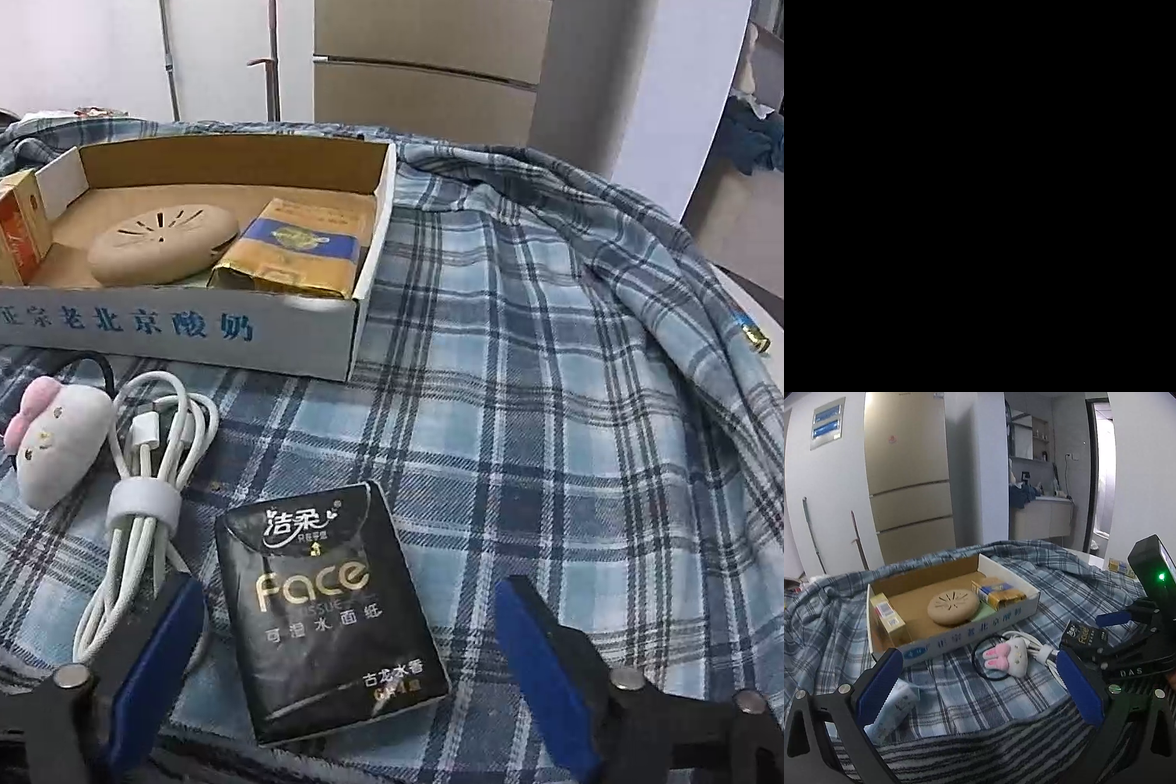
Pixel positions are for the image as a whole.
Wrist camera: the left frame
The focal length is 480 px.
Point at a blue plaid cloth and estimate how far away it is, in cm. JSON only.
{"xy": [502, 371], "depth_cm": 19.5}
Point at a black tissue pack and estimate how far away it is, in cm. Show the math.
Location: (331, 612)
Edge pixels: (233, 634), (413, 584)
Apparent span = √((413 - 233)² + (634 - 584)²) = 187 px
Actual span ≈ 4.6 cm
Distance = focal length × actual span / apparent span = 480 × 4.6 / 187 = 11.8 cm
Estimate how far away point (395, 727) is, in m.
0.114
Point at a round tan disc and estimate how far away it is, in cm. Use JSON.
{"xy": [163, 246], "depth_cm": 19.6}
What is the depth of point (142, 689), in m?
0.073
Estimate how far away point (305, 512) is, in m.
0.128
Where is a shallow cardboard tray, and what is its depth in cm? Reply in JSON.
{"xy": [144, 332], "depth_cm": 17.3}
